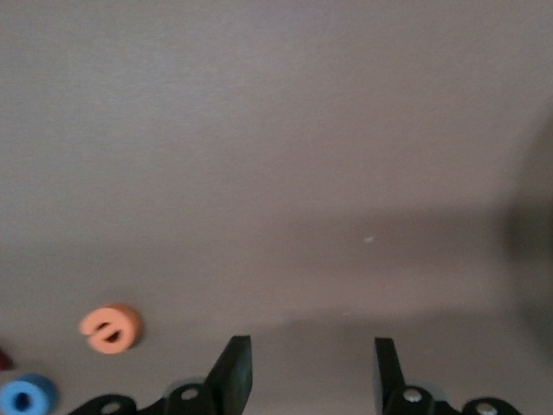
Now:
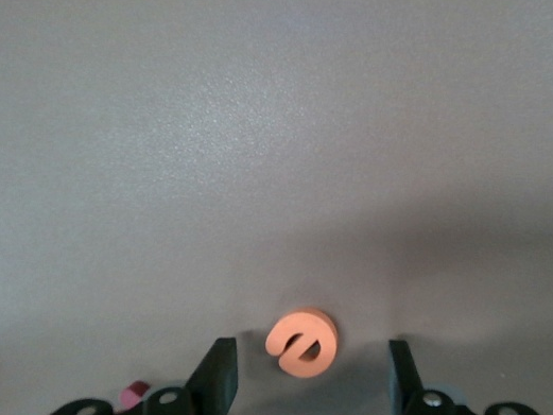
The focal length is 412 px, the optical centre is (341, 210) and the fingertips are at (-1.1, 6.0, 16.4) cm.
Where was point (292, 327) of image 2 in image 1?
[99, 318]
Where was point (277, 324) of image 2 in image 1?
[87, 315]
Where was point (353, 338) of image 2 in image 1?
[153, 325]
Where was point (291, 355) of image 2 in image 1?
[99, 337]
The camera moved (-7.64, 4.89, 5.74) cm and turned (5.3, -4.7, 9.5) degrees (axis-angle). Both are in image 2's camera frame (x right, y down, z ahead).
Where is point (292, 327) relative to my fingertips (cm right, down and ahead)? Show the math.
In image 1: (99, 318)
Lens distortion: small
With the camera's turn undone = (99, 318) rotated by (-5.3, 4.7, -9.5) degrees = (159, 390)
Shift in x = 159 - 292 = -133 px
Pixels from centre = 159 - 341 = -182 px
Depth = (focal length * move right - pixels from centre * move ahead) / shift = (412 * (-7.64) - (-182) * 5.74) / (-133) = (-3147.68 - (-1044.68)) / (-133) = -2103 / (-133) = 15.8 cm
Right of the camera = (x - centre x) * depth / focal length = (292 - 341) * 15.8 / 412 = -1.9 cm
Down from the camera = (y - centre y) * depth / focal length = (327 - 210) * 15.8 / 412 = 4.5 cm
From the fingertips = (right, down, depth) - fingertips = (-1.9, 4.5, 15.8) - (-1.1, 6.0, 16.4) = (-0.8, -1.5, -0.6) cm
Is that point where the fingertips would close? maybe
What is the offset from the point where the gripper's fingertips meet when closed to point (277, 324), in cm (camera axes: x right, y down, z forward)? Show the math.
In image 1: (87, 315)
Lens distortion: small
With the camera's turn undone = (87, 315) rotated by (-5.3, 4.7, -9.5) degrees = (147, 389)
Shift in x = 147 - 277 = -130 px
Pixels from centre = 147 - 341 = -194 px
Depth = (focal length * move right - pixels from centre * move ahead) / shift = (412 * (-7.64) - (-194) * 5.74) / (-130) = (-3147.68 - (-1113.56)) / (-130) = -2034.12 / (-130) = 15.6 cm
Right of the camera = (x - centre x) * depth / focal length = (277 - 341) * 15.6 / 412 = -2.4 cm
Down from the camera = (y - centre y) * depth / focal length = (324 - 210) * 15.6 / 412 = 4.3 cm
From the fingertips = (right, down, depth) - fingertips = (-2.4, 4.3, 15.6) - (-1.1, 6.0, 16.4) = (-1.3, -1.7, -0.8) cm
Is that point where the fingertips would close? maybe
